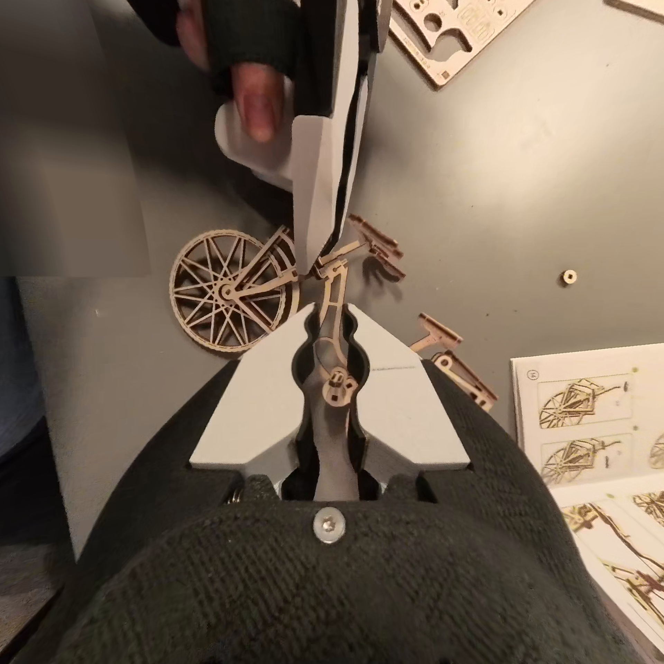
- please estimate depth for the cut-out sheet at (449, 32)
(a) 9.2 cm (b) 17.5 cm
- (b)
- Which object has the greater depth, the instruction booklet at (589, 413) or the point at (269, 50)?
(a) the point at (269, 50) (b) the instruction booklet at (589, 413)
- (b)
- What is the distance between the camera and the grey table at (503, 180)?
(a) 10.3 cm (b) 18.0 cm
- (b)
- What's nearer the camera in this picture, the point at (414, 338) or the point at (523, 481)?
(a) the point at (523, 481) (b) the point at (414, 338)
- (a)
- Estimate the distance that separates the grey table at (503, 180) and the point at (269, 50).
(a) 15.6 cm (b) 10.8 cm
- (a)
